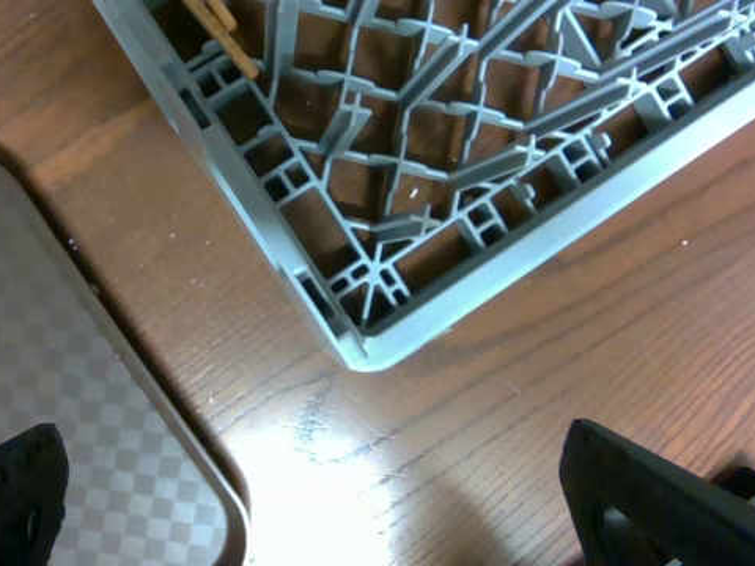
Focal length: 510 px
- gripper line to the grey rack located at (626, 68), vertical (wrist cam): up: 62 mm
- estimated depth of the grey rack located at (626, 68): 293 mm
- the grey rack located at (626, 68) L/R: right
